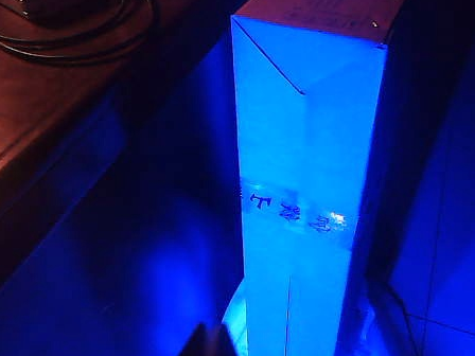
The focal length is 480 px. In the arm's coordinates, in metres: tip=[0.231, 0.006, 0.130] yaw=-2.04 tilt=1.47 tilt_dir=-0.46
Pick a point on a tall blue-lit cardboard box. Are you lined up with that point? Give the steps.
Tall blue-lit cardboard box: pixel (309, 199)
Where the gripper would land if lowered vertically: below the image
Offset right in the image ≈ 0.039 m
Offset up in the image ≈ 0.257 m
Image right, in the arm's axes = (cos(yaw), sin(yaw)) = (cos(-2.04), sin(-2.04)) = (-0.452, -0.892)
Image up, in the arm's axes = (-sin(yaw), cos(yaw)) = (0.892, -0.452)
Move = offset right · image right + offset up · image up = 0.039 · (-0.452, -0.892) + 0.257 · (0.892, -0.452) = (0.212, -0.151) m
New position = tip + move = (0.231, 0.006) + (0.212, -0.151) = (0.443, -0.145) m
Length of the move = √(0.212² + (-0.151)²) = 0.260 m
Lined up (within 0.02 m)? 0.260 ≥ 0.02, so no
